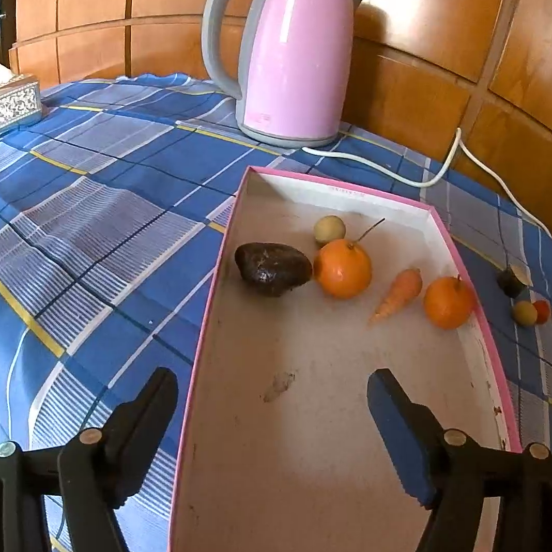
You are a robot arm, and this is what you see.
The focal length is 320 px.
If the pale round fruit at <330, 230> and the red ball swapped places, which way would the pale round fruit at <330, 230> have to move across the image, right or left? Right
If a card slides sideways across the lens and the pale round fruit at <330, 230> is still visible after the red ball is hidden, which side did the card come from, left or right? Right
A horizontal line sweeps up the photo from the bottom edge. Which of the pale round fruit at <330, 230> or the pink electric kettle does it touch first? The pale round fruit
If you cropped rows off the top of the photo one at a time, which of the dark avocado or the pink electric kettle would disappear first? The pink electric kettle
